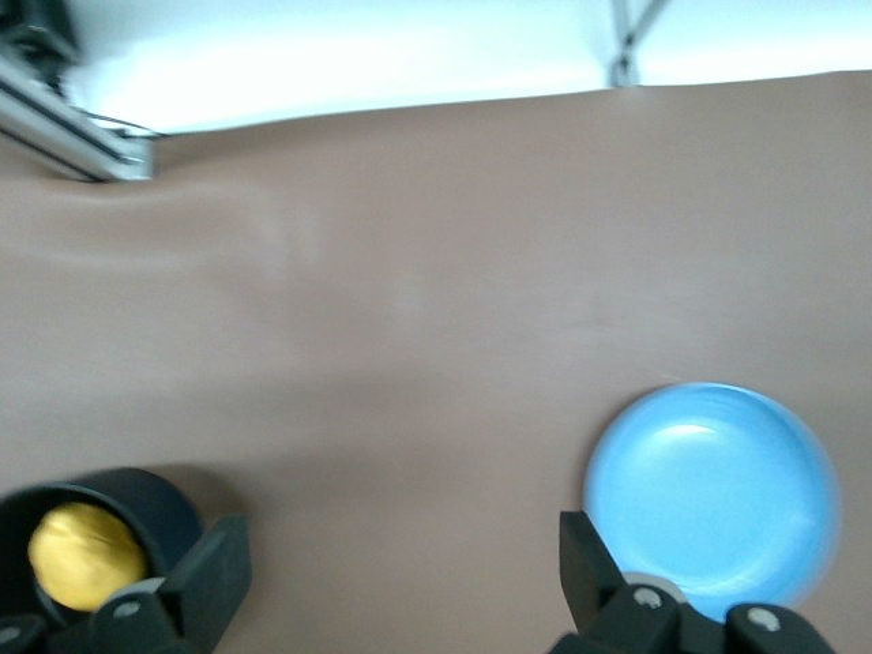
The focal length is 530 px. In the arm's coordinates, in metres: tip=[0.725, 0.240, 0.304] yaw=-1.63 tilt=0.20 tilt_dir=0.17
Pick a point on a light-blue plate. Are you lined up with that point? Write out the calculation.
Light-blue plate: at (715, 491)
Where the gripper would land: (440, 422)
Error right in the picture ~ 0.236 m
Error up in the picture ~ -0.061 m
Picture right, in the arm's axes = (cos(yaw), sin(yaw)) = (cos(-1.63), sin(-1.63)) = (-0.059, -0.998)
Picture up, in the arm's axes = (-sin(yaw), cos(yaw)) = (0.998, -0.059)
Move = error right * picture right + error up * picture up = 0.236 * (-0.059, -0.998) + (-0.061) * (0.998, -0.059) = (-0.075, -0.232) m
New position = tip + move = (0.725, 0.240) + (-0.075, -0.232) = (0.650, 0.008) m
Distance to move = sqrt((-0.075)**2 + (-0.232)**2) = 0.244 m
Lined up (within 0.02 m)? 0.244 >= 0.02, so no
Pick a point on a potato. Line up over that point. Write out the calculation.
Potato: at (82, 555)
Where the gripper would land: (440, 422)
Error right in the picture ~ -0.280 m
Error up in the picture ~ -0.094 m
Picture right, in the arm's axes = (cos(yaw), sin(yaw)) = (cos(-1.63), sin(-1.63)) = (-0.059, -0.998)
Picture up, in the arm's axes = (-sin(yaw), cos(yaw)) = (0.998, -0.059)
Move = error right * picture right + error up * picture up = -0.280 * (-0.059, -0.998) + (-0.094) * (0.998, -0.059) = (-0.077, 0.285) m
New position = tip + move = (0.725, 0.240) + (-0.077, 0.285) = (0.648, 0.525) m
Distance to move = sqrt((-0.077)**2 + 0.285**2) = 0.295 m
Lined up already (within 0.02 m)? 0.295 >= 0.02, so no
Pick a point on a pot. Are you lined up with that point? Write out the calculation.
Pot: at (138, 497)
Where the gripper would land: (440, 422)
Error right in the picture ~ -0.234 m
Error up in the picture ~ -0.050 m
Picture right, in the arm's axes = (cos(yaw), sin(yaw)) = (cos(-1.63), sin(-1.63)) = (-0.059, -0.998)
Picture up, in the arm's axes = (-sin(yaw), cos(yaw)) = (0.998, -0.059)
Move = error right * picture right + error up * picture up = -0.234 * (-0.059, -0.998) + (-0.050) * (0.998, -0.059) = (-0.036, 0.236) m
New position = tip + move = (0.725, 0.240) + (-0.036, 0.236) = (0.689, 0.476) m
Distance to move = sqrt((-0.036)**2 + 0.236**2) = 0.239 m
Lined up (within 0.02 m)? 0.239 >= 0.02, so no
